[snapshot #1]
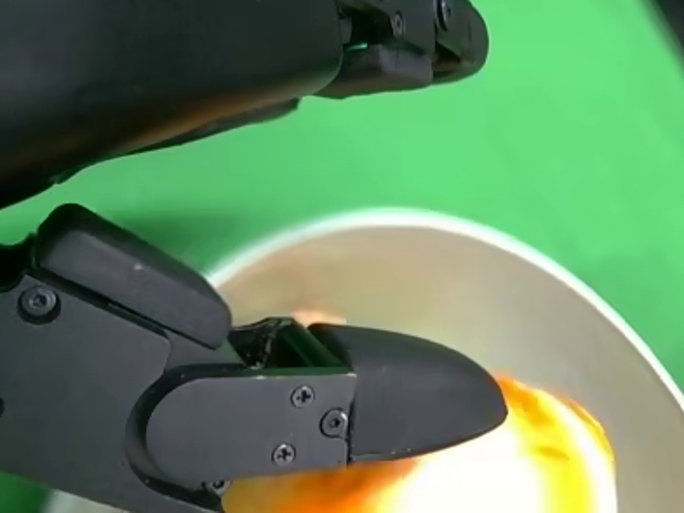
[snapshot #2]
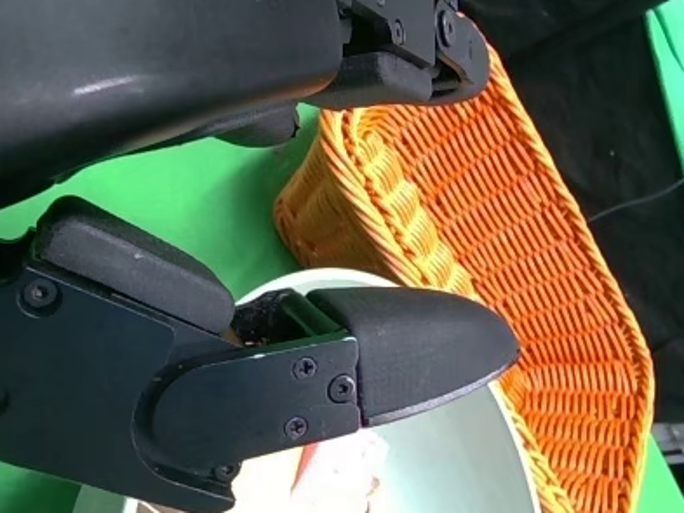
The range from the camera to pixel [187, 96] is 0.061 metres.
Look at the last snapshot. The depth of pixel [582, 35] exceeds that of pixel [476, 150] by 0.359 metres.
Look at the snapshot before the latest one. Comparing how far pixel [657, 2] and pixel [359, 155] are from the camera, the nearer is pixel [359, 155].
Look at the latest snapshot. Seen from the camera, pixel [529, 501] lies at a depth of 0.299 metres.
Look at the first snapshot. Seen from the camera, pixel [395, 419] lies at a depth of 0.123 metres.
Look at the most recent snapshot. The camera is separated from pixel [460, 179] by 0.450 metres.
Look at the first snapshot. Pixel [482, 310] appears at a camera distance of 0.241 metres.
